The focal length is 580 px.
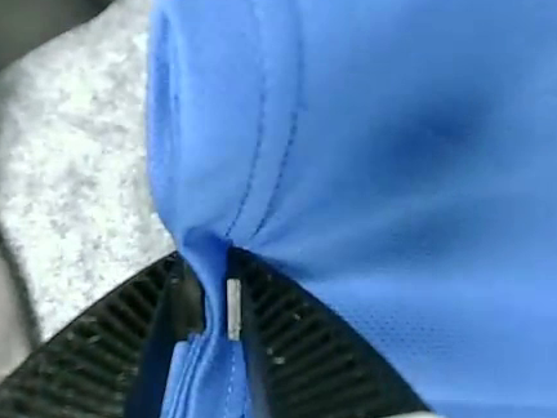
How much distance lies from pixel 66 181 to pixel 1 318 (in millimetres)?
34

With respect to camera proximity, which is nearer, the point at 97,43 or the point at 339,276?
the point at 97,43

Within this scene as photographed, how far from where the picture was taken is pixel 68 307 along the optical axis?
12.7cm

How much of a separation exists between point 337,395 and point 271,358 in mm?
12

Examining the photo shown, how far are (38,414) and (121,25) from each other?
0.204 ft

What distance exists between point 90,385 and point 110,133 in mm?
45

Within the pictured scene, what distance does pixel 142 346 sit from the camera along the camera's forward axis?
9.4cm

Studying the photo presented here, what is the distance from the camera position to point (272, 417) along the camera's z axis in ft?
0.276

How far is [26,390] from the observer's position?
85 millimetres

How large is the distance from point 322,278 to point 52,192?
59mm

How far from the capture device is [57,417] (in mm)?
81

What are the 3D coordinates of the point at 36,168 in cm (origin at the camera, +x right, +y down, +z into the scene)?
(-4.6, -0.8, 10.9)

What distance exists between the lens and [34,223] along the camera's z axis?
0.115 metres

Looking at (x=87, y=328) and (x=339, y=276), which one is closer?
(x=87, y=328)

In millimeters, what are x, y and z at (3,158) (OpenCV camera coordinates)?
(-52, -10, 107)

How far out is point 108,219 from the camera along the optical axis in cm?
11.7

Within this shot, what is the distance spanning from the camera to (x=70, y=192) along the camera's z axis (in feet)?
0.369

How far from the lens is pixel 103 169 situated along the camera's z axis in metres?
0.110

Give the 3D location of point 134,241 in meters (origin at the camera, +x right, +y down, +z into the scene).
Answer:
(-0.030, 0.007, 0.120)
